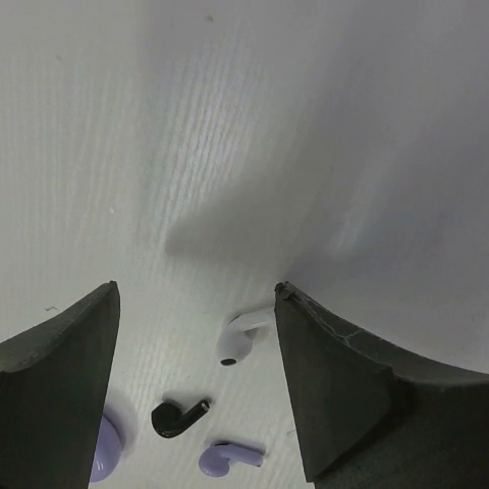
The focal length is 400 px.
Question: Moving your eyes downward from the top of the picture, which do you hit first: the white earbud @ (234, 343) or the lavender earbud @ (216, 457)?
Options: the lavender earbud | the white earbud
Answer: the white earbud

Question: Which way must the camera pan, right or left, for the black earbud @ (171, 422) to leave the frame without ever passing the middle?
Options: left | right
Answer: right

